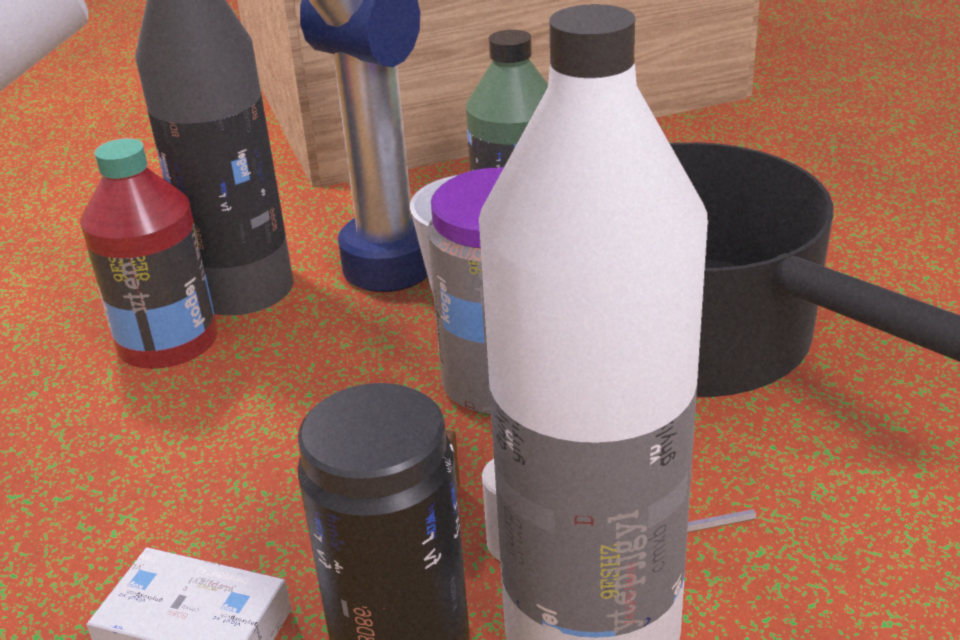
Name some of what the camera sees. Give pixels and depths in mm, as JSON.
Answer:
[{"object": "bottle", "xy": [146, 261], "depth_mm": 731}]

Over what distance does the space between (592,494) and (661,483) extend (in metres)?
0.03

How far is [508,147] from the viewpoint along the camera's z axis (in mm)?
812

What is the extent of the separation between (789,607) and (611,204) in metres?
0.27

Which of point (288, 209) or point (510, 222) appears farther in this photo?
point (288, 209)

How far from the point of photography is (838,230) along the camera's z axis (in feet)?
2.88

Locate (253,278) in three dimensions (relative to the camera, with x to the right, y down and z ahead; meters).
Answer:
(-0.160, -0.029, 0.813)

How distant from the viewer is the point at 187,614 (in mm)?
564

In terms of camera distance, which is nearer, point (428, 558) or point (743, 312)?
point (428, 558)

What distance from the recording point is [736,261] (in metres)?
0.84

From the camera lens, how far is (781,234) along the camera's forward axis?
796mm

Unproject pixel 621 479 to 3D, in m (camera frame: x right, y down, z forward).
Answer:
(0.057, 0.065, 0.465)

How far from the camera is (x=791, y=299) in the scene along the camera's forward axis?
69.5 centimetres

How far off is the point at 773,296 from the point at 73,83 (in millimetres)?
835

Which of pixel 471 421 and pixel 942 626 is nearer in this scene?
pixel 942 626

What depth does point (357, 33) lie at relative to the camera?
0.73 metres

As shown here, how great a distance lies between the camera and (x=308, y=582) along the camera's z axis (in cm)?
60.9

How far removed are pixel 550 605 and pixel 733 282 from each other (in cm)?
24.5
